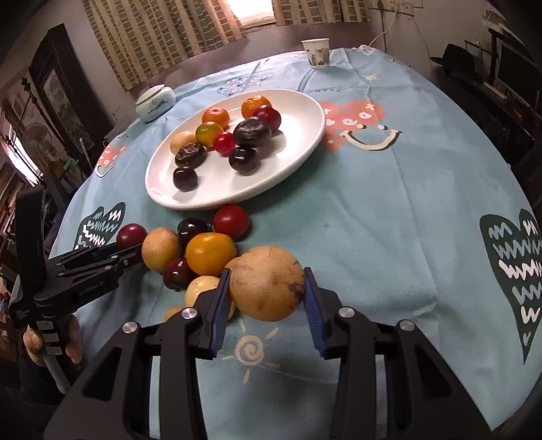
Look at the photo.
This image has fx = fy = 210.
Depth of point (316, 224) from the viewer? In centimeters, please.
17.9
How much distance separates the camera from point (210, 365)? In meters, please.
0.128
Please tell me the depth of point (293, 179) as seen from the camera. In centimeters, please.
21.6
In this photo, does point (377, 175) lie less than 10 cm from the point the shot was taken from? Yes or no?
No.
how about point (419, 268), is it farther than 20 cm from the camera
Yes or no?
No.
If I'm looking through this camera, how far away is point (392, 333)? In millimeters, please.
66
